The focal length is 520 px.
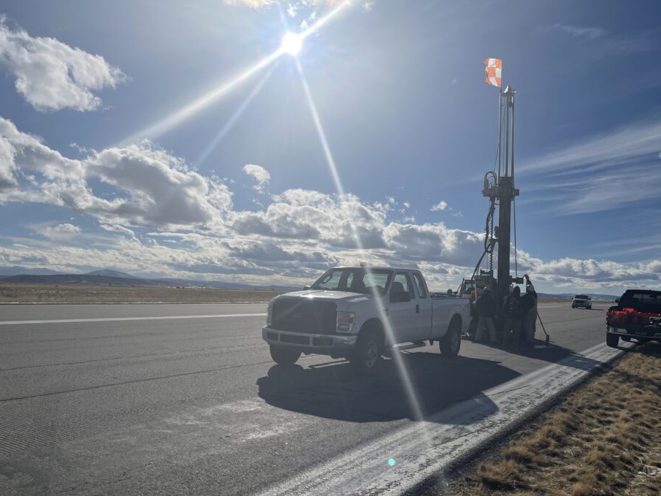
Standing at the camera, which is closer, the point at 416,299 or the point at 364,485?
the point at 364,485

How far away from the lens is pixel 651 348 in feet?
53.0

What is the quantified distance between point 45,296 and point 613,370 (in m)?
37.4

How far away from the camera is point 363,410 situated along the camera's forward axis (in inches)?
266

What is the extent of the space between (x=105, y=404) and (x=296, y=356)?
4188mm

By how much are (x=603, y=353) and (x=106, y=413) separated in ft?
43.4

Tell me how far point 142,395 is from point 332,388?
8.97 ft

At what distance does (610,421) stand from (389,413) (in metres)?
2.83

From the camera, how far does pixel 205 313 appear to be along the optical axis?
23915 mm

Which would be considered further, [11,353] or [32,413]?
[11,353]

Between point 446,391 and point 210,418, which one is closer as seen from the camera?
point 210,418

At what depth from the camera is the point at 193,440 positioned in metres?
5.22

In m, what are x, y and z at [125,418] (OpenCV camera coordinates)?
(-2.32, 1.93, 5.97)

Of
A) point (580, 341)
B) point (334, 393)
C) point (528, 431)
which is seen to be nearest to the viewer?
point (528, 431)

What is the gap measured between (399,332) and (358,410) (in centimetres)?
358

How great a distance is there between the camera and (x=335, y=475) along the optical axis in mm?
4410

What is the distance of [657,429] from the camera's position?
20.8 ft

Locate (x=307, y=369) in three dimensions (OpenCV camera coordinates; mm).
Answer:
(-432, 2281, 9736)

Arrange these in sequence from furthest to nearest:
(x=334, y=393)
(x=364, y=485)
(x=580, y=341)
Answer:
(x=580, y=341) → (x=334, y=393) → (x=364, y=485)

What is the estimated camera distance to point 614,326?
15.9 metres

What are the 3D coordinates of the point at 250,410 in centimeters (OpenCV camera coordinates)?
(-98, 202, 647)

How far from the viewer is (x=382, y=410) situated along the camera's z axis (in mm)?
6753

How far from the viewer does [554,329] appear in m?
22.9
